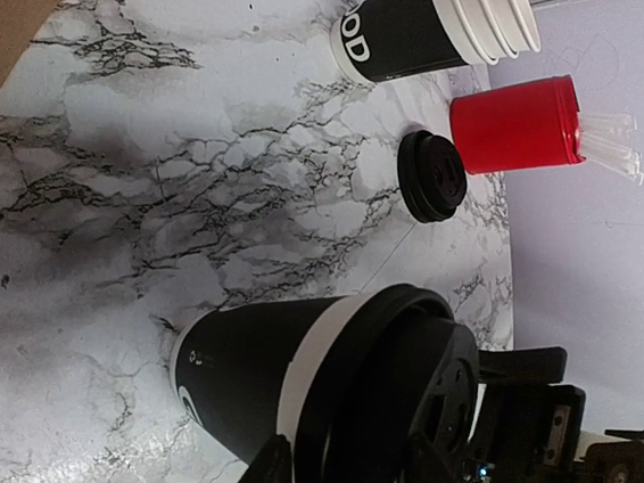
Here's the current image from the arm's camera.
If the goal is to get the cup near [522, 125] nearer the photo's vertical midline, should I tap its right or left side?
Right
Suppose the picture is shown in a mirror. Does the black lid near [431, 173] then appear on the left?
Yes
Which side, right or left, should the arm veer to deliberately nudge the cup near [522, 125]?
Right
